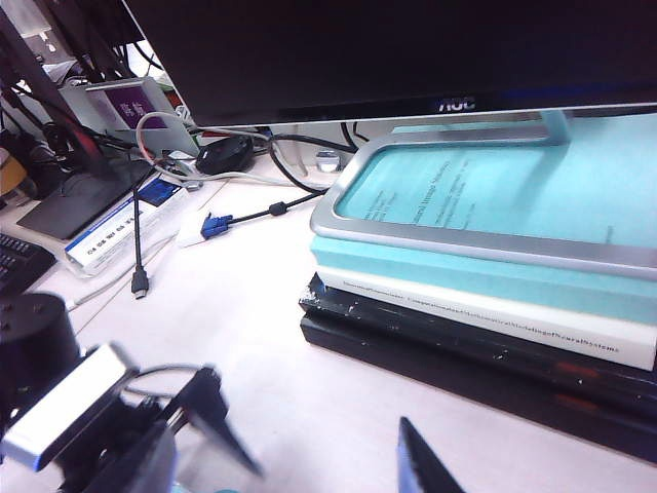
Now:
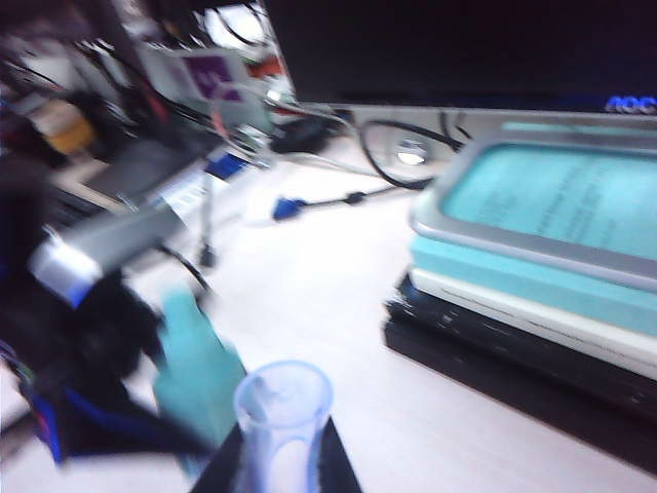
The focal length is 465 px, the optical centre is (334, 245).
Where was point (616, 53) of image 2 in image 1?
[436, 64]
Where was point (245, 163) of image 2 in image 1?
[176, 187]
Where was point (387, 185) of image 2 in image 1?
[306, 194]
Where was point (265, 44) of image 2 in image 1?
hidden
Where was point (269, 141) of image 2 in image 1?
[197, 163]
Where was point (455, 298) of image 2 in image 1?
[355, 288]
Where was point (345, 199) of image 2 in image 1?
[269, 211]
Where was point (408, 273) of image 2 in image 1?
[316, 272]
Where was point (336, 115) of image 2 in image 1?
[259, 133]
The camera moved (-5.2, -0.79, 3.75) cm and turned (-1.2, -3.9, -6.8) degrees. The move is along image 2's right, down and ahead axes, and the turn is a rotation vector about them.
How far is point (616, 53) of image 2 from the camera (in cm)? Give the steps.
In image 1: (436, 64)
Lens distortion: small
With the camera's turn undone = (436, 64) rotated by (1.2, 3.9, 6.8) degrees = (493, 65)
Disparity in x = 493 − 616 = -123 px
Pixels from centre = 493 − 334 = 159 px
Depth = (focal length × move right − pixels from centre × move ahead) ÷ disparity = (465 × (-5.2) − 159 × 3.75) ÷ (-123) = (-2418 − 596.25) ÷ (-123) = -3014.25 ÷ (-123) = 24.5 cm
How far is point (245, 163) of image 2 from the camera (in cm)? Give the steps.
In image 1: (176, 187)
Lens distortion: small
With the camera's turn undone = (176, 187) rotated by (1.2, 3.9, 6.8) degrees = (218, 162)
Disparity in x = 218 − 245 = -27 px
Pixels from centre = 218 − 334 = -116 px
Depth = (focal length × move right − pixels from centre × move ahead) ÷ disparity = (465 × (-5.2) − (-116) × 3.75) ÷ (-27) = (-2418 − (-435)) ÷ (-27) = -1983 ÷ (-27) = 73.4 cm
